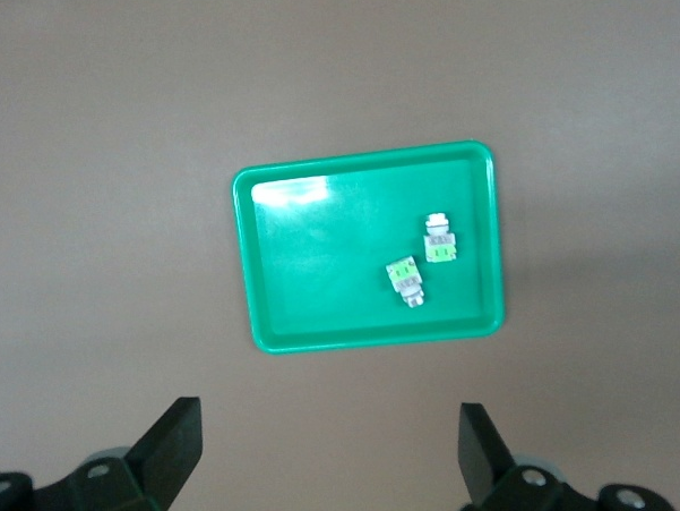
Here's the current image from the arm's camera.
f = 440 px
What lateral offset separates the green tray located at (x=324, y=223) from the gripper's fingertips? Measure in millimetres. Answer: 37 mm left
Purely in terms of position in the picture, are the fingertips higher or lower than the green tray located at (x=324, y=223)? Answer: lower
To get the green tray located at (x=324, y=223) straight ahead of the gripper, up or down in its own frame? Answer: up
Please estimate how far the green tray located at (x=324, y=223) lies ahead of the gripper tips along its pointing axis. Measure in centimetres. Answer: 43.6 cm
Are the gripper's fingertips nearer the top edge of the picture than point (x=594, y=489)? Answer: yes
